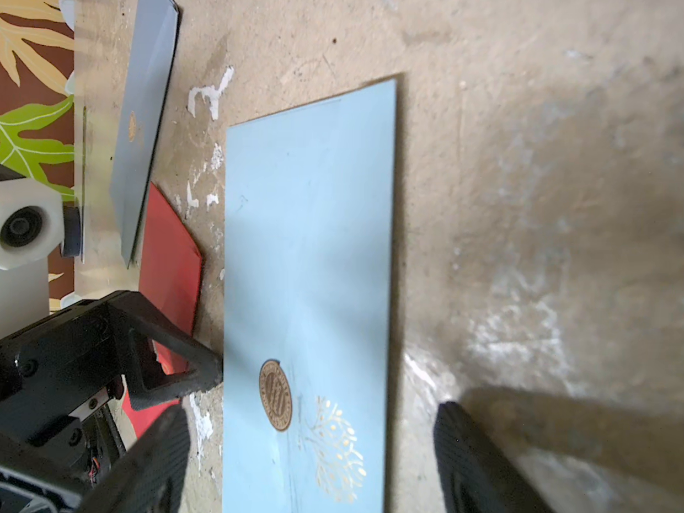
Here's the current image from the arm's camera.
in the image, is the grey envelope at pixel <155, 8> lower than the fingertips no
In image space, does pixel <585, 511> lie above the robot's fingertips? no
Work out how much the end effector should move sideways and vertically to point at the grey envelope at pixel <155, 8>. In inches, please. 4.6 to the left, then 3.6 up
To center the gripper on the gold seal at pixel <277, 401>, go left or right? left
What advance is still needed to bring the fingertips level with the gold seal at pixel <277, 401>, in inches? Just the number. 1.8
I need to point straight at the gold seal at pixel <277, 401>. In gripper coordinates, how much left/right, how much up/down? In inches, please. 0.6 to the left, then 2.0 down
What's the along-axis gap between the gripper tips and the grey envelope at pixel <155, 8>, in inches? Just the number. 9.8
